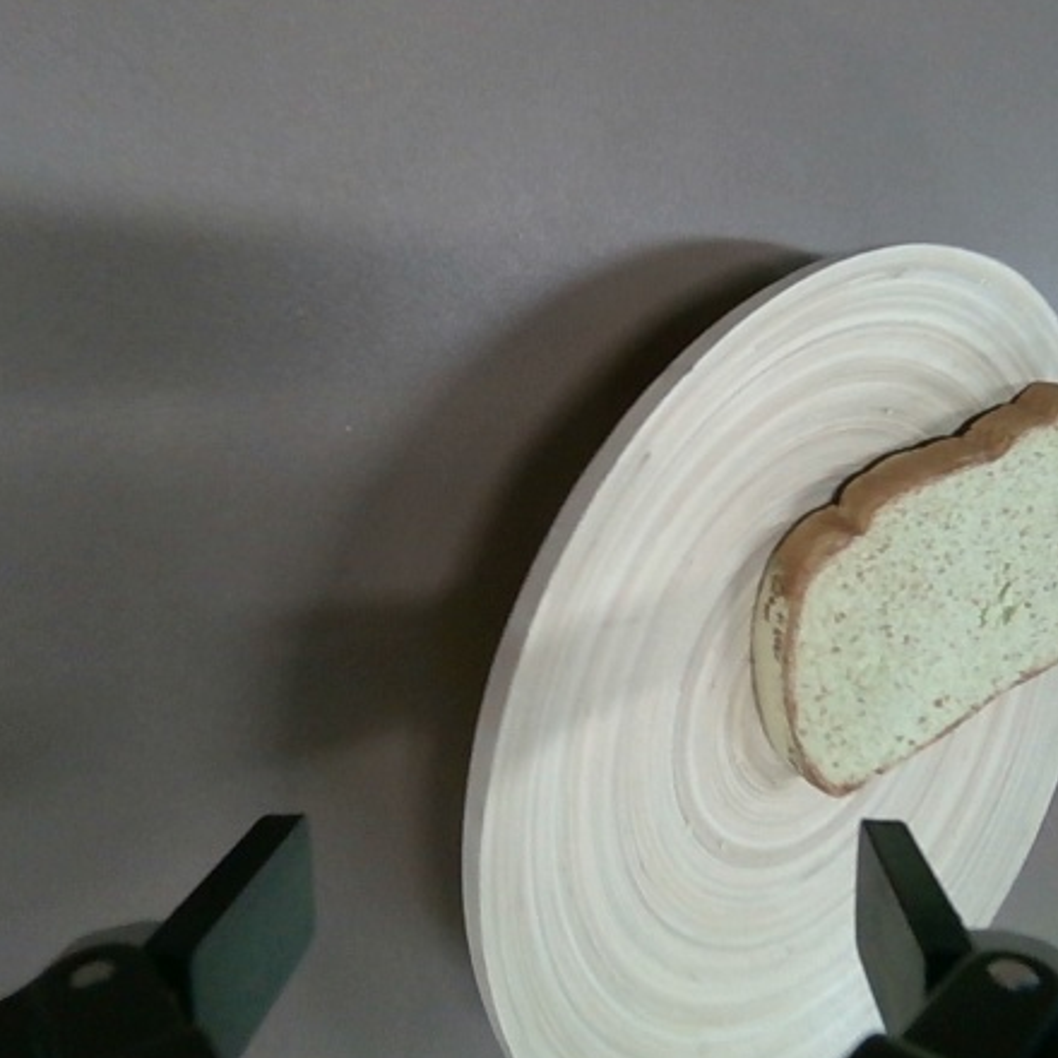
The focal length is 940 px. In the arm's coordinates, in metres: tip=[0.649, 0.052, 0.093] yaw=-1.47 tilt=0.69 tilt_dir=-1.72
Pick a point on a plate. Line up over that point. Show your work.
Plate: pixel (660, 777)
Spot straight below the gripper: (368, 699)
Error right in the image: about 0.084 m
Error up in the image: about -0.047 m
Image right, in the arm's axes = (cos(yaw), sin(yaw)) = (cos(-1.47), sin(-1.47)) = (0.101, -0.995)
Image up, in the arm's axes = (-sin(yaw), cos(yaw)) = (0.995, 0.101)
Move = error right * image right + error up * image up = 0.084 * (0.101, -0.995) + (-0.047) * (0.995, 0.101) = (-0.038, -0.088) m
New position = tip + move = (0.649, 0.052) + (-0.038, -0.088) = (0.611, -0.036) m
Length of the move = sqrt((-0.038)^2 + (-0.088)^2) = 0.096 m
Lined up to begin with (within 0.02 m)? 0.096 >= 0.02, so no
